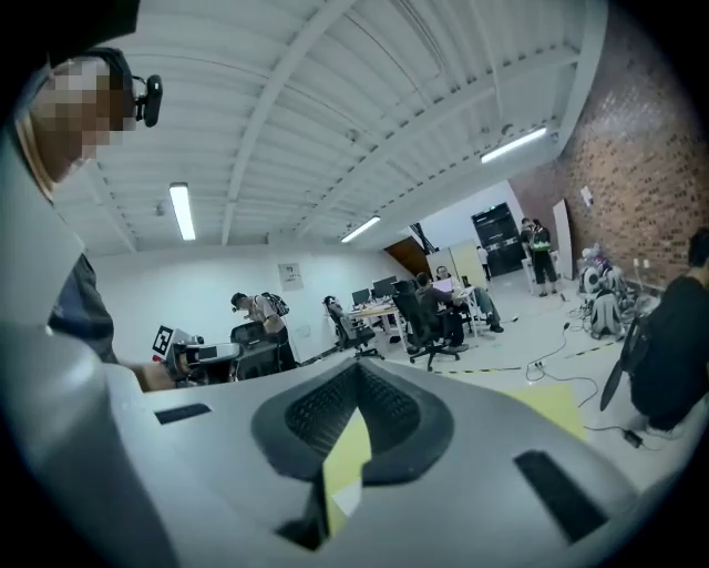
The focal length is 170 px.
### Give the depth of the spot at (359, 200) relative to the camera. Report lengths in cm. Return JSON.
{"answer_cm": 326.5}

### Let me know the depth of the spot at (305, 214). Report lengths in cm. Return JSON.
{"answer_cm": 322.1}

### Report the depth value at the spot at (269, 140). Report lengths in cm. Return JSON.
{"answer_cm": 139.9}

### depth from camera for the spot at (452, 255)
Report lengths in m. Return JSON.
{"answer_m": 5.331}

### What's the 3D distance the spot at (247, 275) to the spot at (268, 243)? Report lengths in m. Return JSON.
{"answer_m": 0.846}

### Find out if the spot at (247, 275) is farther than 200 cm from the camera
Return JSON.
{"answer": true}

